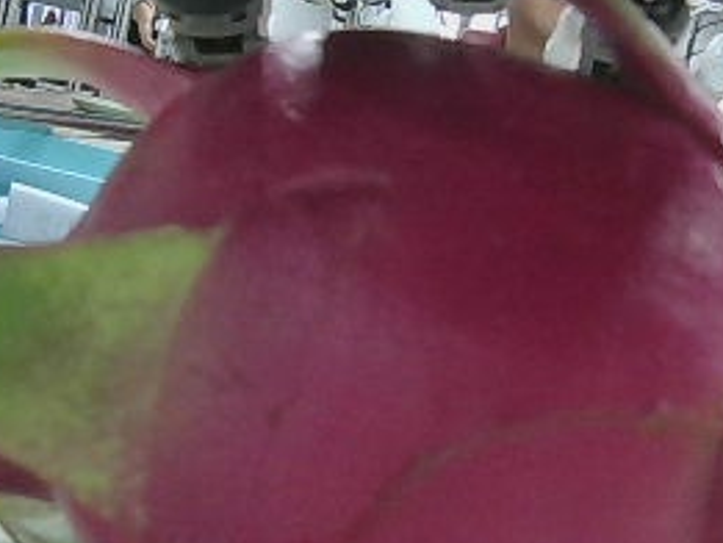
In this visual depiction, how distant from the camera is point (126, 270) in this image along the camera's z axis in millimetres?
141

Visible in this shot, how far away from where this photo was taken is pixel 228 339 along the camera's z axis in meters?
0.14

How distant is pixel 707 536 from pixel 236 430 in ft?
0.17

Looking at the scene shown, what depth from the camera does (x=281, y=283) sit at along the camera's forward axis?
0.14m

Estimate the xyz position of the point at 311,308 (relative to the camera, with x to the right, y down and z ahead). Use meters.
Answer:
(-0.005, 0.004, 0.135)

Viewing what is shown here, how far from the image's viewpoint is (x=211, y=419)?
13.9 cm

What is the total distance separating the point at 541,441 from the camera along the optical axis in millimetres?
132

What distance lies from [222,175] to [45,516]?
113 millimetres

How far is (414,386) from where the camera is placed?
0.13 meters

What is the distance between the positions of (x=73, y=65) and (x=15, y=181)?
0.49 meters

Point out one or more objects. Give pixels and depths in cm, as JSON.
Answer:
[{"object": "fruit", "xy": [497, 425], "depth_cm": 13.2}]

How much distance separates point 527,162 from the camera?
12.8 cm

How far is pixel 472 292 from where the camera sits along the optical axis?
12.9 centimetres

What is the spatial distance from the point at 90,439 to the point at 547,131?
2.36 inches

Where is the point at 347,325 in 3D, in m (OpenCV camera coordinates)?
(-0.001, 0.006, 0.134)
